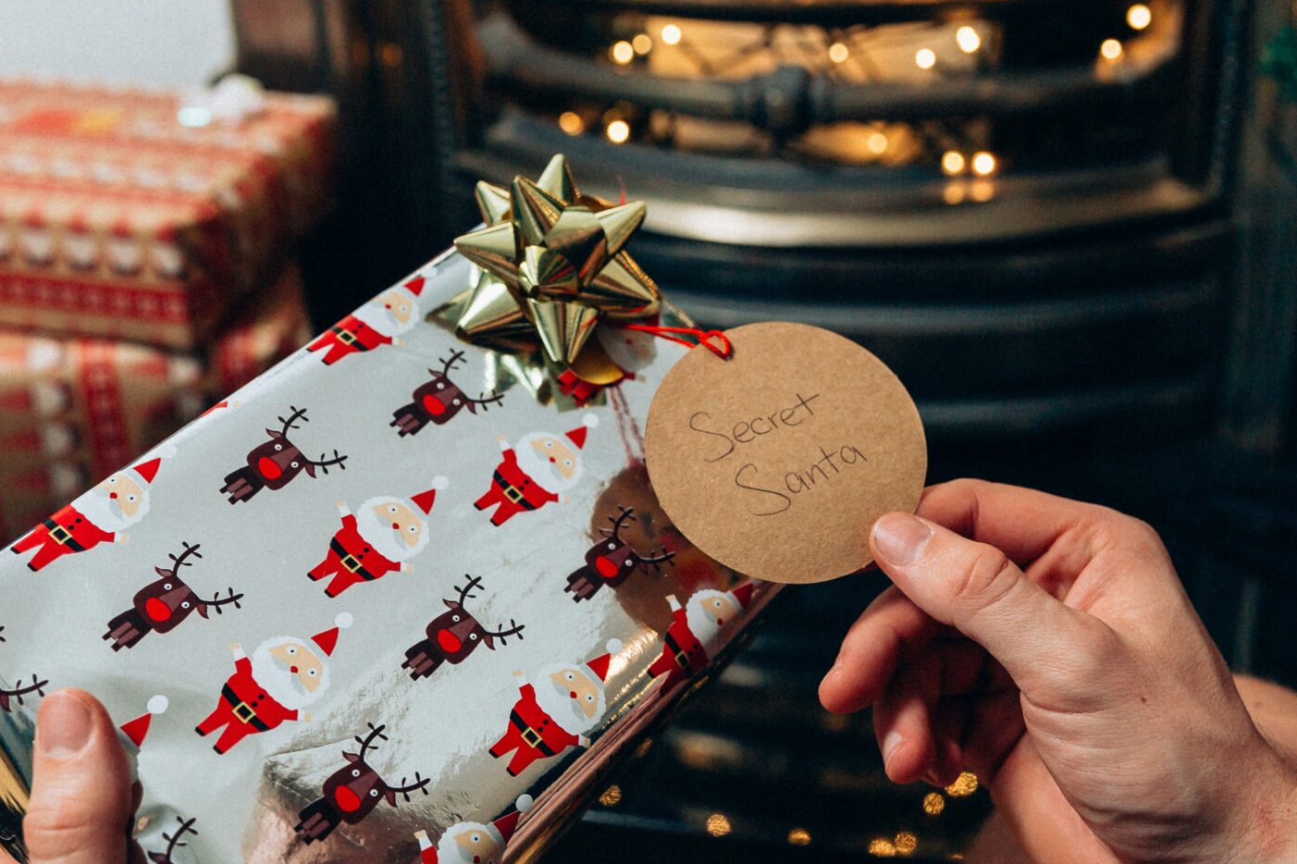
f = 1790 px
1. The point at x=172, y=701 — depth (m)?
0.401 metres
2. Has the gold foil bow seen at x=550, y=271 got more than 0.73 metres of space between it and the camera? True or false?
false
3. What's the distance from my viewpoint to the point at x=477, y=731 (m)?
0.417 metres
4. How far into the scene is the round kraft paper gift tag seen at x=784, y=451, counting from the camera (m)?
0.419 metres
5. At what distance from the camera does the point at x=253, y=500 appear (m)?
0.426 metres
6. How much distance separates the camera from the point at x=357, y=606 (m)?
0.420 metres
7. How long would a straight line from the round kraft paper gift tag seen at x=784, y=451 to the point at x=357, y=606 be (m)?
0.106 metres
